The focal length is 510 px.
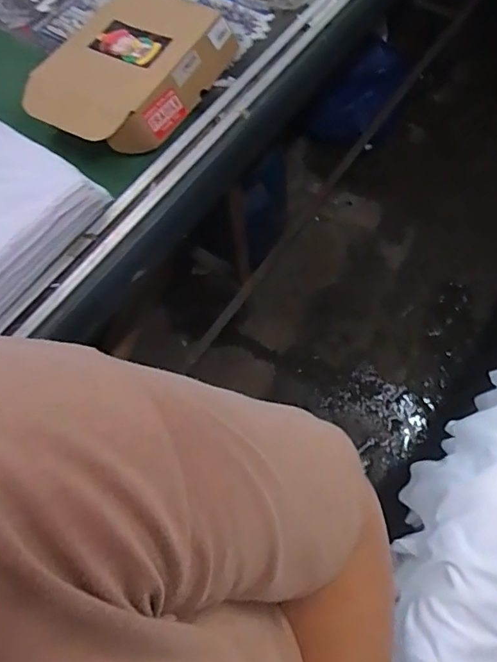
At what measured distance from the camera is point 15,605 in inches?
5.85

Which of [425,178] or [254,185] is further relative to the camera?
[425,178]

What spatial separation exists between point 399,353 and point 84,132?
3.491ft

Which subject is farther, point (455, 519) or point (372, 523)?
point (455, 519)

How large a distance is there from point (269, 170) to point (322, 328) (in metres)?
0.515

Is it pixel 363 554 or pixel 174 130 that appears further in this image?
pixel 174 130

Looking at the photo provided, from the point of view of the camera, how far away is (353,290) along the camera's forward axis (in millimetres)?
1605

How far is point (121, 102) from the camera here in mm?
788

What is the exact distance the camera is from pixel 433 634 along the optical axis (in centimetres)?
61.5

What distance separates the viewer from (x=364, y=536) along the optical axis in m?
0.332

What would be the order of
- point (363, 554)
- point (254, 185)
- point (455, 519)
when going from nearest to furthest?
point (363, 554) → point (455, 519) → point (254, 185)

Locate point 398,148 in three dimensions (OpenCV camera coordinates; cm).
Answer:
(56.6, -69.1, 184.6)

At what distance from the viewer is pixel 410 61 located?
5.774ft

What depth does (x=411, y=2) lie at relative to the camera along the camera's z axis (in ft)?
5.299

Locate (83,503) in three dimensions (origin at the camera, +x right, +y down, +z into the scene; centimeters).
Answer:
(-4.8, 5.0, 16.1)

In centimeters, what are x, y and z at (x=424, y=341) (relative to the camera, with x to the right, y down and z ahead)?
(54.6, 2.6, 158.0)

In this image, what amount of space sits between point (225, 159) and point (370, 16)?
505 mm

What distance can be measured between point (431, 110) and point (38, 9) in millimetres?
1700

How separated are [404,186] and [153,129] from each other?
127.0 cm

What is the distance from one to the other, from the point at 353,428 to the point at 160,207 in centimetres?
95.7

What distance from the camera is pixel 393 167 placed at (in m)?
1.835

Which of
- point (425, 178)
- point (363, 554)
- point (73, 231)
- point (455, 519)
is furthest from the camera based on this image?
point (425, 178)

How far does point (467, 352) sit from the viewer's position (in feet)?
5.016
